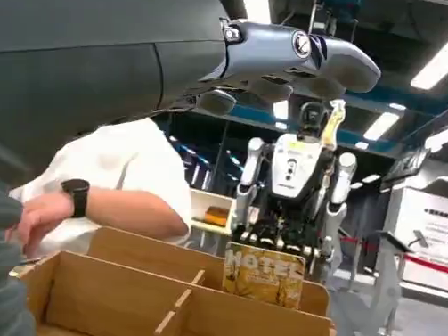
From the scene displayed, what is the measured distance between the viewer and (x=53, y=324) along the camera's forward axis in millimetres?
292

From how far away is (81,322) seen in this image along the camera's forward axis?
0.941ft

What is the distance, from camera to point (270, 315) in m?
0.255

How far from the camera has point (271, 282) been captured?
25.8 cm

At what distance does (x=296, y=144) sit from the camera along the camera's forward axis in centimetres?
210.3

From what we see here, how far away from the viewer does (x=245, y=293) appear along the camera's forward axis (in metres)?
0.266

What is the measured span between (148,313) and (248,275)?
0.250 feet

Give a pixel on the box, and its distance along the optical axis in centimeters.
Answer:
(193, 322), 26.9 centimeters

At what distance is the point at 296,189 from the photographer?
2056 mm

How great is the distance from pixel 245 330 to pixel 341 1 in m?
2.266

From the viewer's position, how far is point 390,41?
10.799ft

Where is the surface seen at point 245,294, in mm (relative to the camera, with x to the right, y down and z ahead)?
(15, 89, 266)

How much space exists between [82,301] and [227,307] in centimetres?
10.6

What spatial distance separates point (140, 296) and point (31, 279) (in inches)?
2.76

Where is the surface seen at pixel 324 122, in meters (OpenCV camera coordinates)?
(0.588, -0.265, 2.180)
